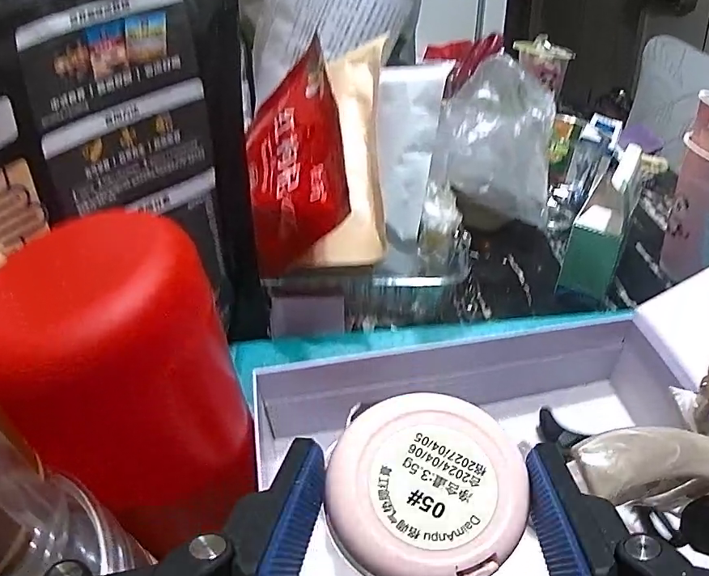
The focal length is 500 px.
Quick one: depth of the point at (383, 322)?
Roughly 35.0 cm.
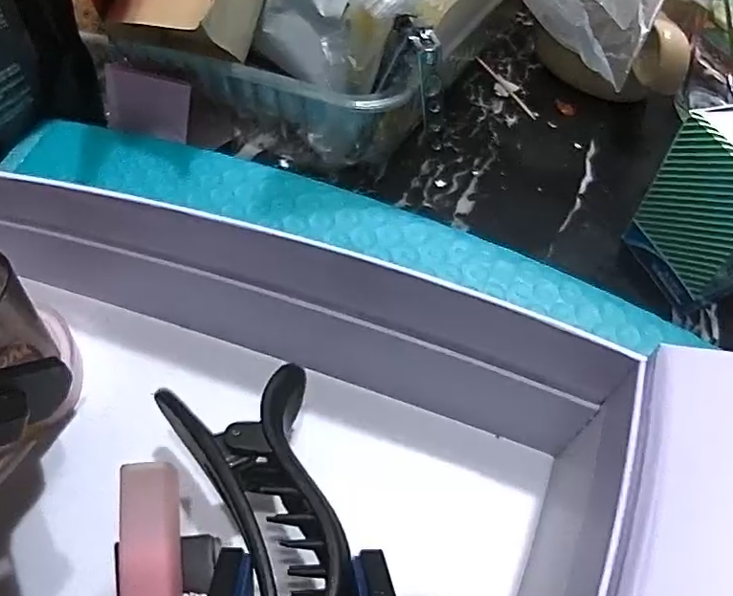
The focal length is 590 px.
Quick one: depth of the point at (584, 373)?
Roughly 12.8 cm.
